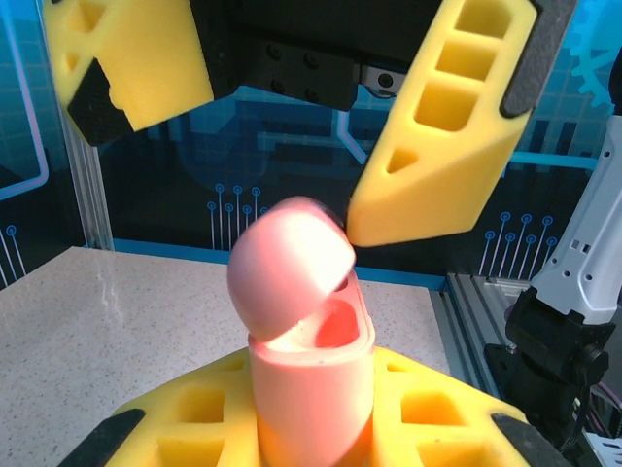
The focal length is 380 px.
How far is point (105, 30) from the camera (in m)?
0.10
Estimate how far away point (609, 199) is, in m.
0.33
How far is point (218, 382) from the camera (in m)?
0.07
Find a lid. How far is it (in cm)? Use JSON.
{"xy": [293, 258], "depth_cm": 5.5}
